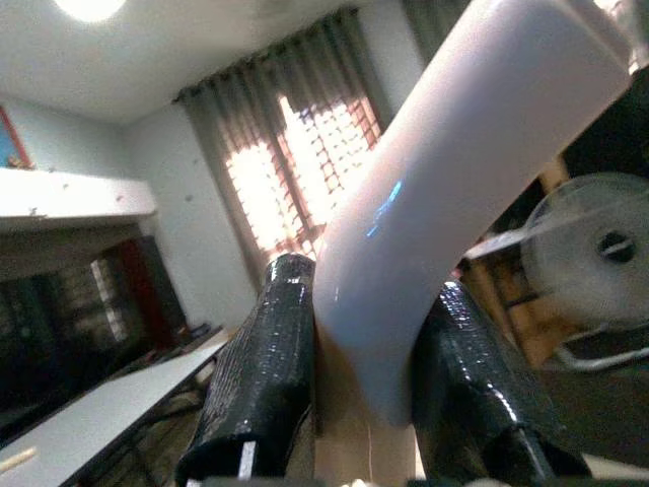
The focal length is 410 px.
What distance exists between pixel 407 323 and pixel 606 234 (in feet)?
3.90

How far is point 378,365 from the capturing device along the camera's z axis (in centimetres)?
6.8

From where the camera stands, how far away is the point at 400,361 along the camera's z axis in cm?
6.8

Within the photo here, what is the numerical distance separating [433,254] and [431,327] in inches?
0.44

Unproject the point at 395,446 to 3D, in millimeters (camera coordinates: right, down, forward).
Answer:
(13, 37, 74)

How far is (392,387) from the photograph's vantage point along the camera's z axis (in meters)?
0.07

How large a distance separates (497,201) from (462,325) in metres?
0.02

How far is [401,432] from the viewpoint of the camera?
7.3cm

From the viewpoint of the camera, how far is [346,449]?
76 millimetres

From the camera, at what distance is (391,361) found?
2.67 inches

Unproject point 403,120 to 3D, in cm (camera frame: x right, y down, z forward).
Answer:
(1.3, -1.9, 6.6)

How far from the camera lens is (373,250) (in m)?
0.06

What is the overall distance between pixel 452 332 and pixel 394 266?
0.01 metres

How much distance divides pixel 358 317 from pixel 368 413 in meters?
0.02

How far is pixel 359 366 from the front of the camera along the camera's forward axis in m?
0.07

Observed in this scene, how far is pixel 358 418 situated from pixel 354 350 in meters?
0.01

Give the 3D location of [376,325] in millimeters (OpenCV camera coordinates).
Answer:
(8, 14, 66)

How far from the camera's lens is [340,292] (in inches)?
2.65
